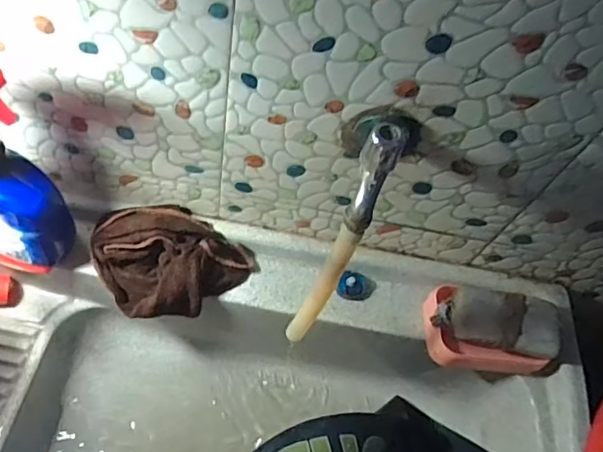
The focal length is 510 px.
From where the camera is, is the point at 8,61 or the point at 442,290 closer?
the point at 8,61

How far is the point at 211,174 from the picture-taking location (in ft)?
1.749

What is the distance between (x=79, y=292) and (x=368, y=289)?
37.6 cm

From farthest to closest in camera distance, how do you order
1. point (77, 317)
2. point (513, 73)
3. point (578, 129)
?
point (77, 317), point (578, 129), point (513, 73)

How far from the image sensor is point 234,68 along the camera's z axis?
0.411 metres

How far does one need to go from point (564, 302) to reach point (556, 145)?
24.7cm

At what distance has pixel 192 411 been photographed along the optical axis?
26.34 inches

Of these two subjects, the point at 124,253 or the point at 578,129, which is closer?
the point at 578,129

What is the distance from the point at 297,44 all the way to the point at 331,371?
1.544 ft

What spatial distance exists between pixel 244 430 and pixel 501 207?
1.395 feet

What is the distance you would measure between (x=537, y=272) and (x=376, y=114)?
0.310 meters

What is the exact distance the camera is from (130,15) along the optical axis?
37.5cm

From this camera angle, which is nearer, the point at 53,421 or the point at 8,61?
the point at 8,61

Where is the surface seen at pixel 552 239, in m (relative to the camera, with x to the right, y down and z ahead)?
(0.255, 0.013, 0.566)

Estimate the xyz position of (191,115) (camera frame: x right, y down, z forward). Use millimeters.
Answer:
(-103, -103, 459)

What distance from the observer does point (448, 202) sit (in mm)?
533

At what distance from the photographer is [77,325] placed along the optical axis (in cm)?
63.4

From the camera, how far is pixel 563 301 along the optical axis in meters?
0.626

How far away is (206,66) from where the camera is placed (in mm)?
412

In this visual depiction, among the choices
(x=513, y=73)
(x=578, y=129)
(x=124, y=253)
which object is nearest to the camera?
(x=513, y=73)

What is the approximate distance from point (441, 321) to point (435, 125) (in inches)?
9.06

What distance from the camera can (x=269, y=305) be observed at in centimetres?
58.7

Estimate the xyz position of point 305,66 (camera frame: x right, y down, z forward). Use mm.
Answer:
(1, -126, 403)
